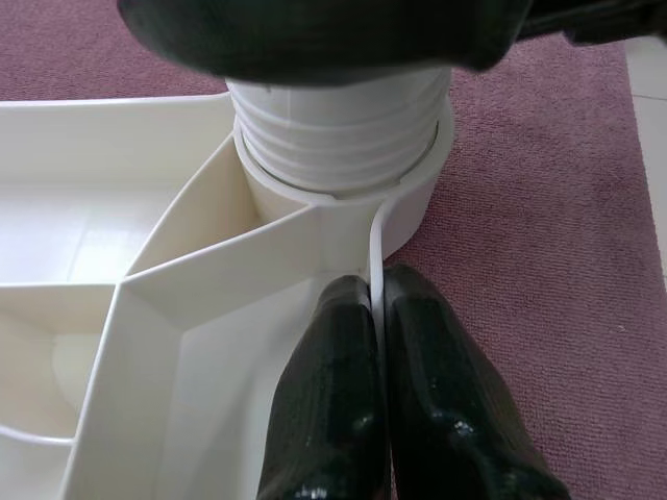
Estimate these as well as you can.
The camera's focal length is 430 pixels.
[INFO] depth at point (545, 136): 7 in.
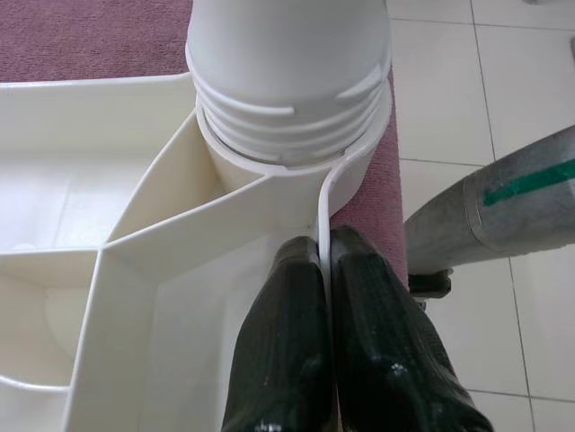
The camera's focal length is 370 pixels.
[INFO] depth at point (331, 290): 3 in.
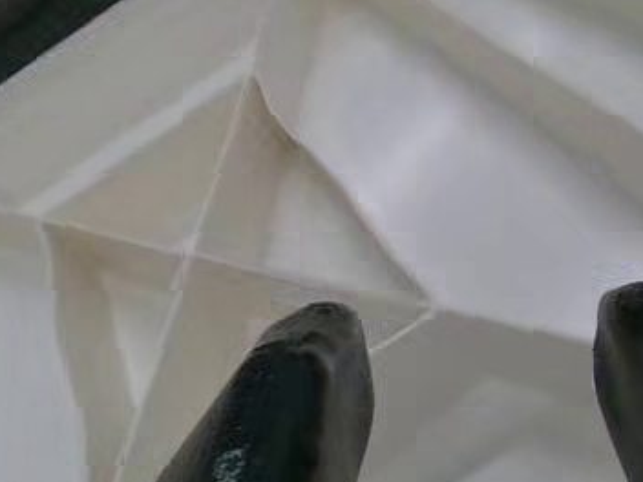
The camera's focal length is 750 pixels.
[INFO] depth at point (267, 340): 3 in.
